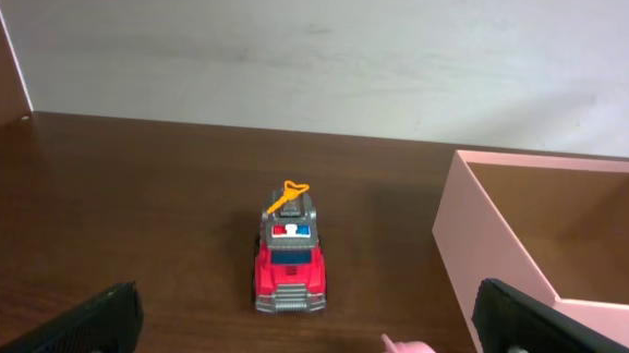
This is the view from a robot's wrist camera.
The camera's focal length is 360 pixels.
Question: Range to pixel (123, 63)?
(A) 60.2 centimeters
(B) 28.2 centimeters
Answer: (A) 60.2 centimeters

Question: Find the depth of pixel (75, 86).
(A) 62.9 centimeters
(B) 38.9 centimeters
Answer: (A) 62.9 centimeters

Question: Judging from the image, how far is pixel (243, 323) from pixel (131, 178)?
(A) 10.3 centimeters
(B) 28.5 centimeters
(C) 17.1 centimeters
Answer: (B) 28.5 centimeters

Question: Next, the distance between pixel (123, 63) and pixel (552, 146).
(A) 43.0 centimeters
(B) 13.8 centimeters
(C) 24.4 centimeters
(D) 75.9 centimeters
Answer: (D) 75.9 centimeters

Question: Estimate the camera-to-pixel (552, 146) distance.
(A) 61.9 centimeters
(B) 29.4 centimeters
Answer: (A) 61.9 centimeters

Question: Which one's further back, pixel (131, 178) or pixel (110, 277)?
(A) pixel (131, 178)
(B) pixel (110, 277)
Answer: (A) pixel (131, 178)

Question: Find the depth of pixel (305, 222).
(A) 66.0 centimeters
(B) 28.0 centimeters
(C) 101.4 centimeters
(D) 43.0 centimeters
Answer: (B) 28.0 centimeters

